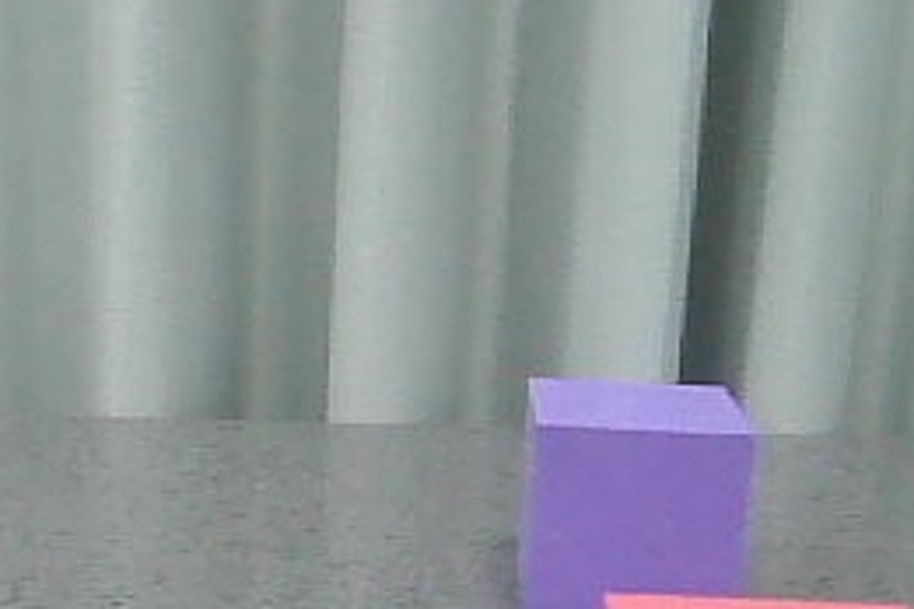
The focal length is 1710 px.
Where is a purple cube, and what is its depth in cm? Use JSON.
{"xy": [635, 498], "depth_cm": 47.9}
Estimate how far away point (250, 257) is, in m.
0.725
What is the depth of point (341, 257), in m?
0.707
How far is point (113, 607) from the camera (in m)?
0.497
